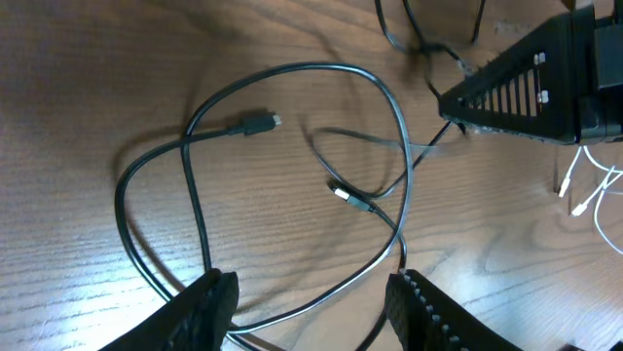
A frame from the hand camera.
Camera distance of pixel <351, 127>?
Around 0.247 meters.
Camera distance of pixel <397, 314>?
Around 0.079 meters.
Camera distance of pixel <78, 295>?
Around 0.164 meters.
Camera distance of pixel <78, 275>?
Around 0.164 meters.
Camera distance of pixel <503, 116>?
Around 0.187 meters.
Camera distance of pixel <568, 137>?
Around 0.159 meters.
